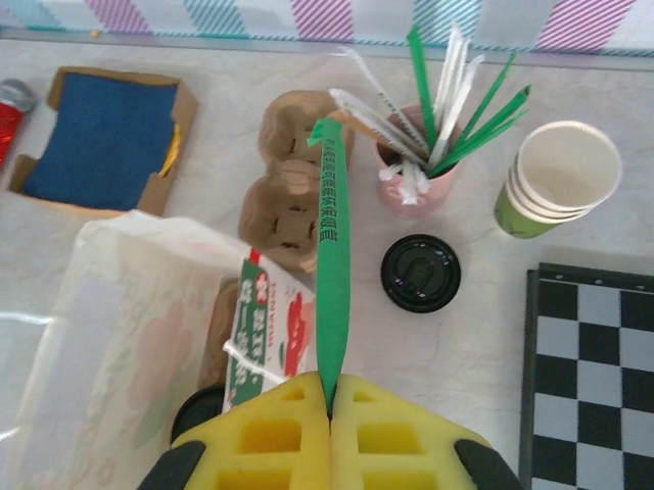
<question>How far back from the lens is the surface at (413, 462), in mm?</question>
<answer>58 millimetres.</answer>
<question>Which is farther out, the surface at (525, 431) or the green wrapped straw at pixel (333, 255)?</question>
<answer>The surface at (525, 431).</answer>
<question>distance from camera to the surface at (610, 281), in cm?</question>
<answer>42.6 centimetres.</answer>
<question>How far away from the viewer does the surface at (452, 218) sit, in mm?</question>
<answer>511 millimetres.</answer>
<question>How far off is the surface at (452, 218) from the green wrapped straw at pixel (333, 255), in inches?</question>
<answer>17.3 inches.</answer>
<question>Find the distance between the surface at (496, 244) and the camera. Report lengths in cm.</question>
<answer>49.5 centimetres.</answer>
